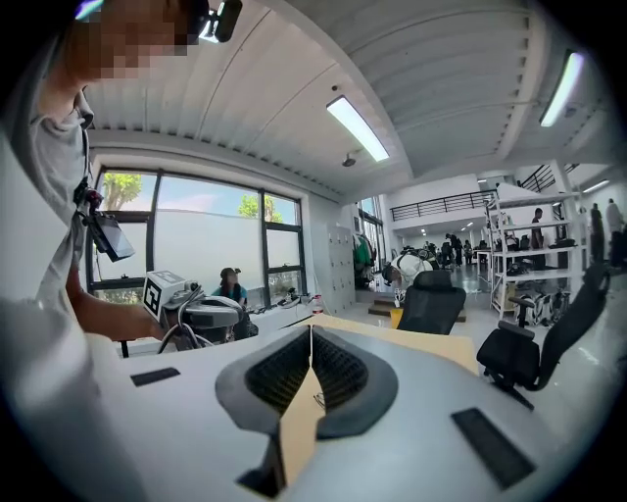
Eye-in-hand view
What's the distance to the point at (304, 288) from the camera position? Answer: ~313.6 cm
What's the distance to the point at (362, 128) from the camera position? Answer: ~124.6 cm
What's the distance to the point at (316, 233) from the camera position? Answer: ~287.5 cm
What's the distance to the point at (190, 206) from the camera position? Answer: ~171.3 cm
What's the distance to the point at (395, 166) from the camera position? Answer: ~241.1 cm
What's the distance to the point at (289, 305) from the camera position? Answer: ~248.3 cm
